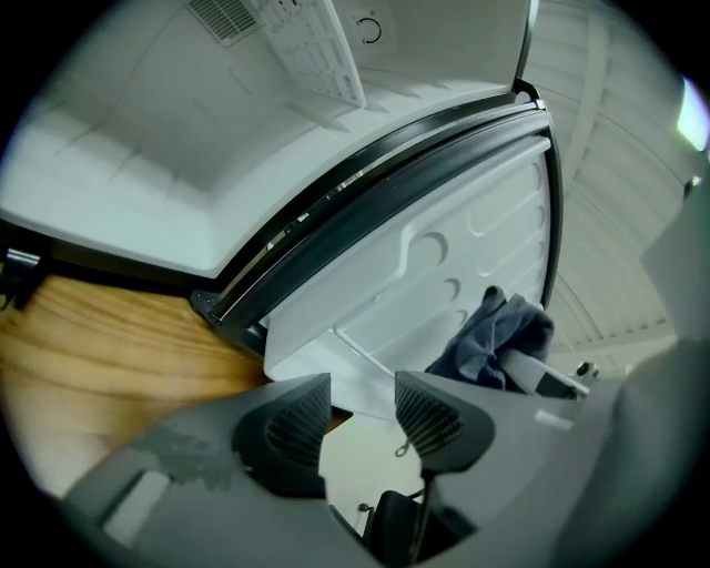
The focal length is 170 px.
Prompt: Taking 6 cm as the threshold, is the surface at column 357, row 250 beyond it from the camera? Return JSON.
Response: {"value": true}

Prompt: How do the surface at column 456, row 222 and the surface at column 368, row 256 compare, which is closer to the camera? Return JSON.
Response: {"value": "surface at column 368, row 256"}

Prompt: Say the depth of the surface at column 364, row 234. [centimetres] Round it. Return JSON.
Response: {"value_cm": 12}

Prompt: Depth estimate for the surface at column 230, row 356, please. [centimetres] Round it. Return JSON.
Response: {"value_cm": 15}

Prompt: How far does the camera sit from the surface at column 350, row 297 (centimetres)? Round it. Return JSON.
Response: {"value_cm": 10}

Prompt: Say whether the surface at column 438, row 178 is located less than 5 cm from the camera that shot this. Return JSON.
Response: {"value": false}

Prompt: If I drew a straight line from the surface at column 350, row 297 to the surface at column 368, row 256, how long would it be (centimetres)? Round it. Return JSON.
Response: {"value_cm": 3}

